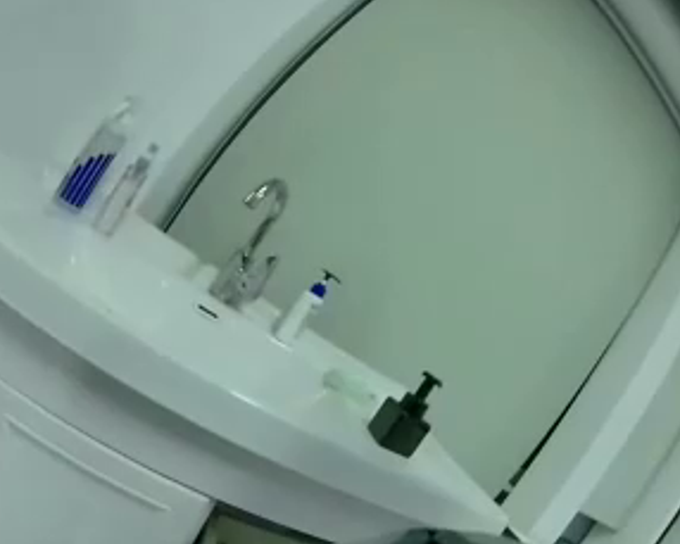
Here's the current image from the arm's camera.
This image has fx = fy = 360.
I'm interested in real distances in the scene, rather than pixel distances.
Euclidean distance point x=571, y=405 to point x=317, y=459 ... 1.350 m
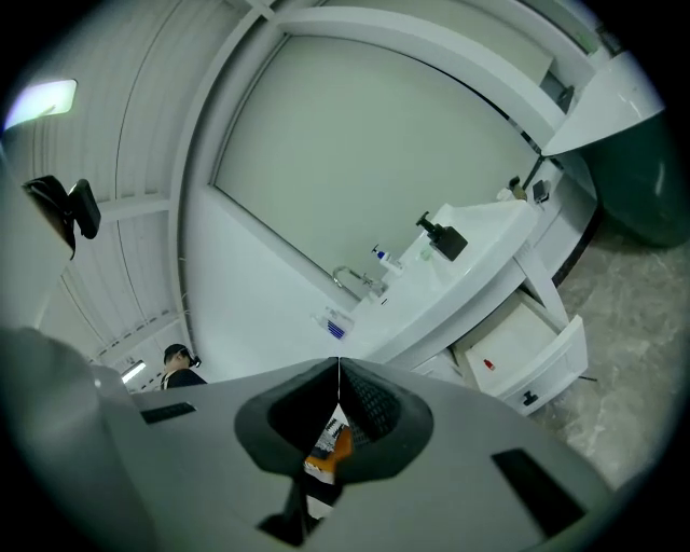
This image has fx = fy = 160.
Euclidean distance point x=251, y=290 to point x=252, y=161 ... 1.019 m
